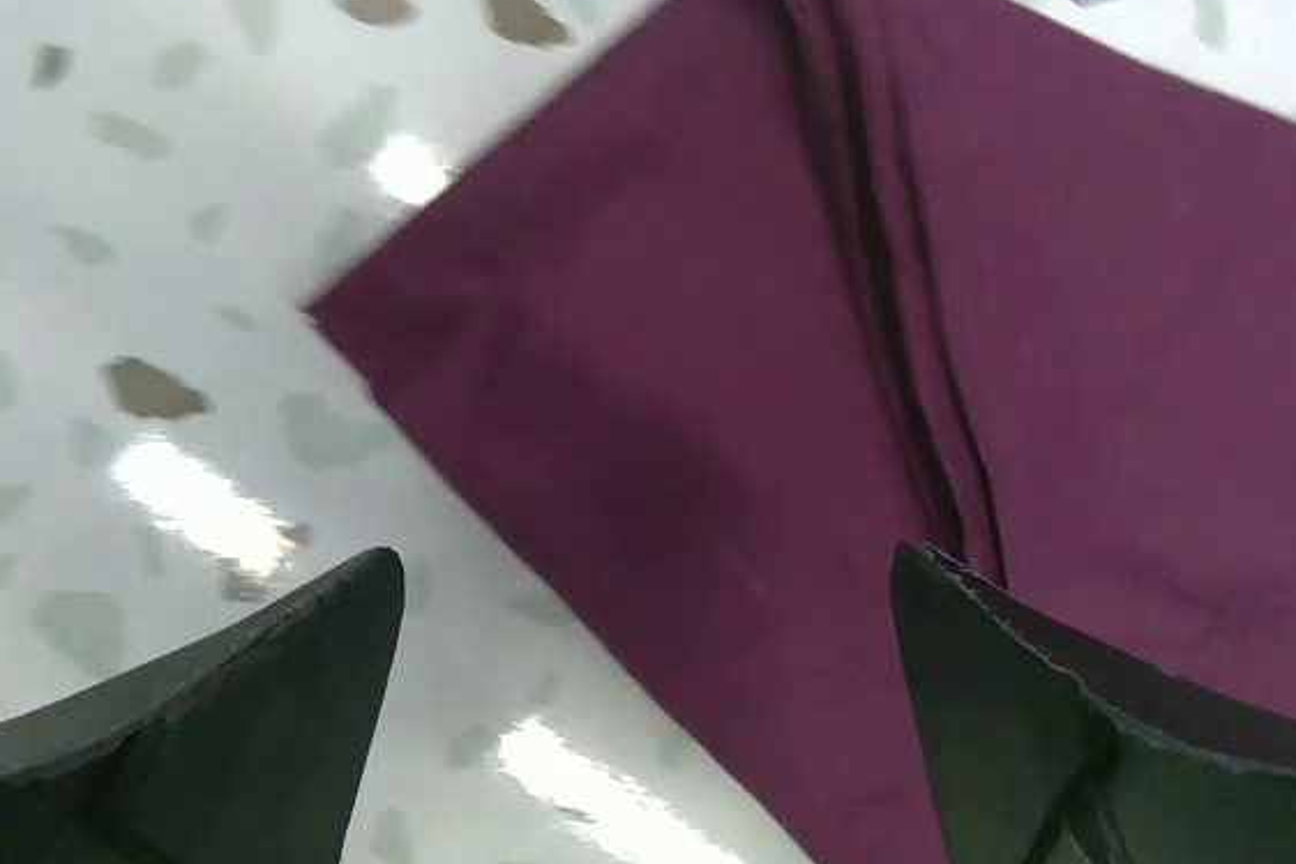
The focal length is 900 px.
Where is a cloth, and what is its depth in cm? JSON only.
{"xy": [863, 266], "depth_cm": 20.2}
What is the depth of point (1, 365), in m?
0.172
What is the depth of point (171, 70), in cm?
17.6
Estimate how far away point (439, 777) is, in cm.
19.2
